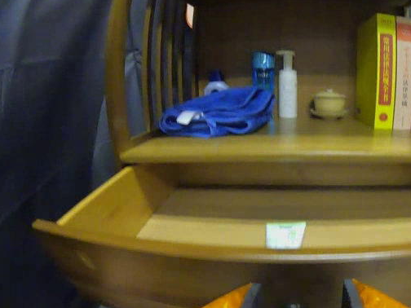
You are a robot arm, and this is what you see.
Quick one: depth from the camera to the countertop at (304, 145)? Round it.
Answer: It's 37 cm away.
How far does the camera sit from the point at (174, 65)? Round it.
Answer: 61 cm or so.
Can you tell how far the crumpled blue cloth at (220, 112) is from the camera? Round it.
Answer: It's roughly 49 cm from the lens.
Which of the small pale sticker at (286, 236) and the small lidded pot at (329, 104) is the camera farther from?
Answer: It would be the small lidded pot.
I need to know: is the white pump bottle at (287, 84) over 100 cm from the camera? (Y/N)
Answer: N.
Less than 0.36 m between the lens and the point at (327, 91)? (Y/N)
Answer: N.
